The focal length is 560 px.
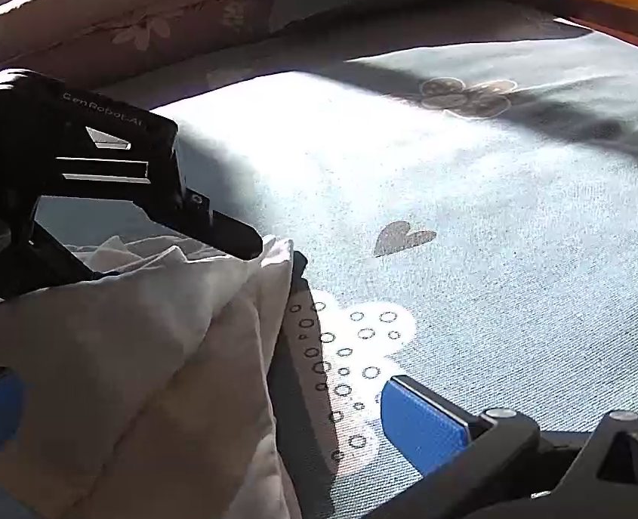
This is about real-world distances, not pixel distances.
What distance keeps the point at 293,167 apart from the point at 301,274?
0.543ft

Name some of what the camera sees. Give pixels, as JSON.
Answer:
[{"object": "garment", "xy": [147, 353]}]

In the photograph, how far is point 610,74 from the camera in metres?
0.542

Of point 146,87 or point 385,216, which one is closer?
point 385,216

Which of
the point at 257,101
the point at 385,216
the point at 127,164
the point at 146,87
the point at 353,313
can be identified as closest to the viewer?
the point at 127,164

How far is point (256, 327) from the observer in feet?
0.946

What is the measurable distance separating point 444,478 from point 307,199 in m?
0.380

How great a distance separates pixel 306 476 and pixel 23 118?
0.636ft

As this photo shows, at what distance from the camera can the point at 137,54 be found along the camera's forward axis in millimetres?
983

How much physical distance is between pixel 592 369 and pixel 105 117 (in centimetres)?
25.3

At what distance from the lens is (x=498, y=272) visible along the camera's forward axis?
1.058 ft

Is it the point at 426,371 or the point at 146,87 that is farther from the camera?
the point at 146,87

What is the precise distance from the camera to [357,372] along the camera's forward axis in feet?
0.930

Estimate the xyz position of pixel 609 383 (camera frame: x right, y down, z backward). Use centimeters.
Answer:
(14.4, 6.0, -24.0)

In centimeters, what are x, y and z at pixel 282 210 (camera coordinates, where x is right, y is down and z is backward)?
(-2.9, -3.9, -43.8)

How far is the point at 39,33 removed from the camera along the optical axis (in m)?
0.941

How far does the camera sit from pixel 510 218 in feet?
1.192

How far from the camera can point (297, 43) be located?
91.1 centimetres
